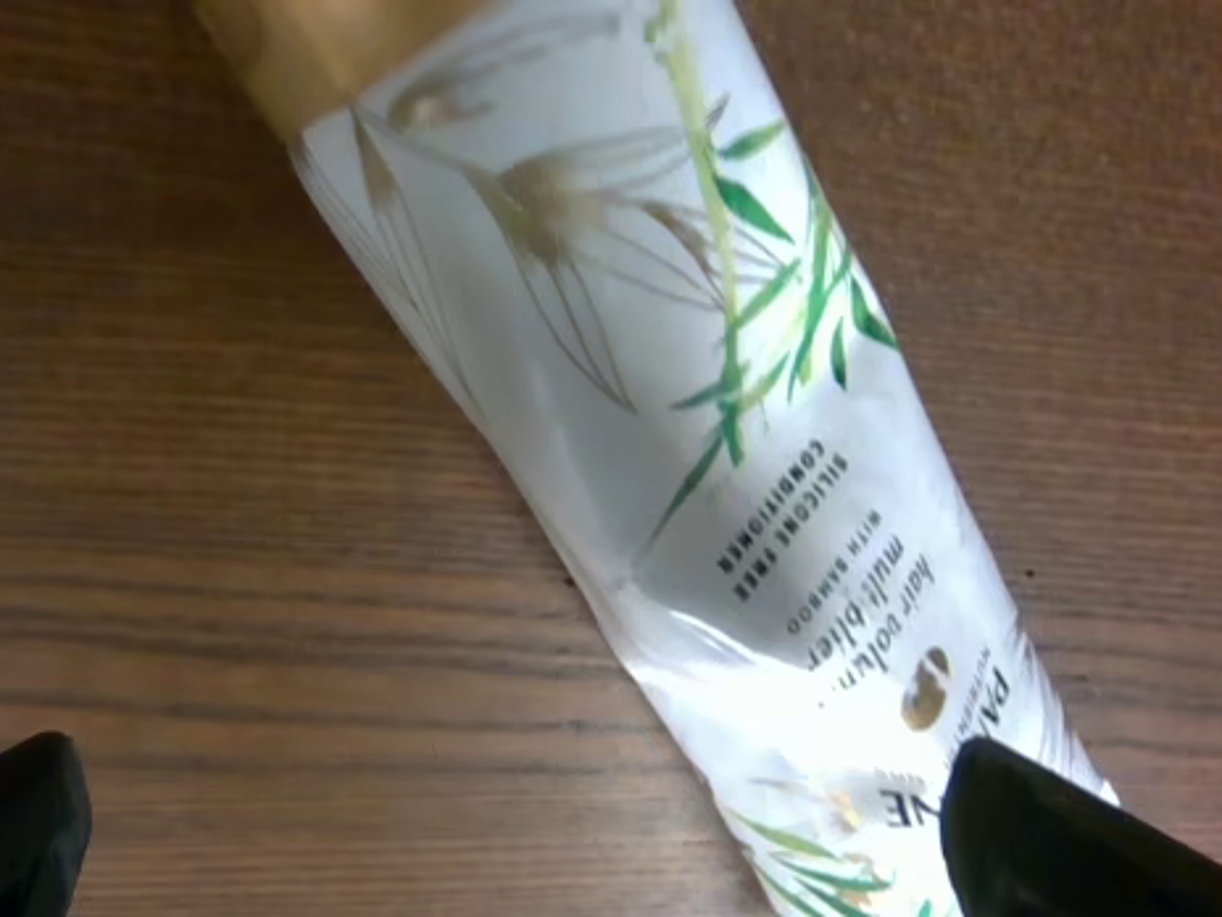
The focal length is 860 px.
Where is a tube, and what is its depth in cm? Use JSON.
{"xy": [557, 172], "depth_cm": 8.5}
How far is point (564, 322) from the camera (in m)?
0.09
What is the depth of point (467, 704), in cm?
14.6
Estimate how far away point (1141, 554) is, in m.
0.16
